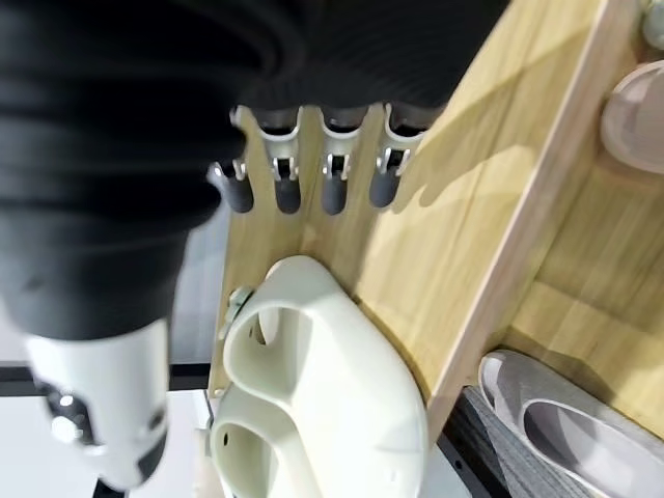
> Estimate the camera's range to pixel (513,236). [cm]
11.3 cm
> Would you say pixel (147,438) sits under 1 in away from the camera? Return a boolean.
False
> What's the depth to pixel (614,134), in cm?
33.7 cm
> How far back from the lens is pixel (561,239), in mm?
397 mm
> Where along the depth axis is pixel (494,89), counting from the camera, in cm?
11.7 cm
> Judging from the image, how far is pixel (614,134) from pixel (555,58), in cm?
34.5 cm
